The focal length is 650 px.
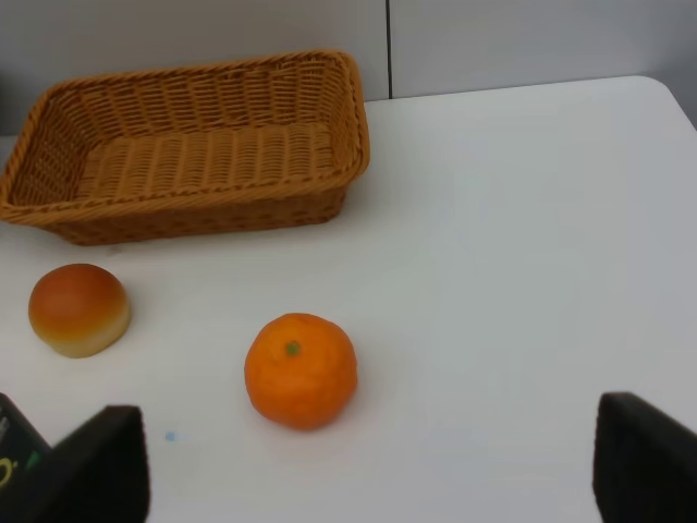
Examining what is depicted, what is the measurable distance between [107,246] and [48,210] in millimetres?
73

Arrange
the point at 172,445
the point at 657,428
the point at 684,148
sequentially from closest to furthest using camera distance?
1. the point at 657,428
2. the point at 172,445
3. the point at 684,148

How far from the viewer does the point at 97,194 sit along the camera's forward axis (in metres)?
0.588

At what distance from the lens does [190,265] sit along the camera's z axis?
534 mm

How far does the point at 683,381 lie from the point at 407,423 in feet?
0.579

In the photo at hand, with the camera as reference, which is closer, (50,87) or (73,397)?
(73,397)

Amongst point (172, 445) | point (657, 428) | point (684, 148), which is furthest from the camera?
point (684, 148)

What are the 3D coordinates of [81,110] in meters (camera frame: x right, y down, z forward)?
(-0.246, -0.144, 0.615)

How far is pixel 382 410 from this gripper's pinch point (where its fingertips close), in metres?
0.314

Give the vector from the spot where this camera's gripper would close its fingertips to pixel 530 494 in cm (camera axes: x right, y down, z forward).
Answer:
(10.1, 10.0, 26.1)

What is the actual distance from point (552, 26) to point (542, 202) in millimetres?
182

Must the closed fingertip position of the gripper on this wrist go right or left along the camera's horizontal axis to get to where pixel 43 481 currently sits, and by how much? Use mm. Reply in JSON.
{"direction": "left", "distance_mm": 47}

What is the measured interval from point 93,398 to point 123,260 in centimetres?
13.1

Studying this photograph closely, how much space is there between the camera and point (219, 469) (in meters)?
0.410

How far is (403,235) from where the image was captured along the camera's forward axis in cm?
53.5

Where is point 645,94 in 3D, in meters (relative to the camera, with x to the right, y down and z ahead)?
(0.286, -0.165, 0.636)

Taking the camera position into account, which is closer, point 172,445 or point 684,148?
point 172,445

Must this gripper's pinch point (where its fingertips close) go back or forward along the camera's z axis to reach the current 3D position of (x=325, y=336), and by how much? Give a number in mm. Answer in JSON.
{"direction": "forward", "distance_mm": 292}

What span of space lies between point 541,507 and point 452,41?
425mm

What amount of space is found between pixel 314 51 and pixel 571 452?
0.407 m

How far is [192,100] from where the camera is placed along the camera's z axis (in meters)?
0.619

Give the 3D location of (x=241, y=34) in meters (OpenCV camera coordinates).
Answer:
(-0.096, -0.212, 0.605)

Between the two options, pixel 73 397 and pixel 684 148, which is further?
pixel 684 148

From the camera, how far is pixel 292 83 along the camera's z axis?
617mm

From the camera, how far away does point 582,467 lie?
1.274 ft

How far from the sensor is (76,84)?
1.973 ft

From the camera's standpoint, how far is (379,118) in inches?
25.63
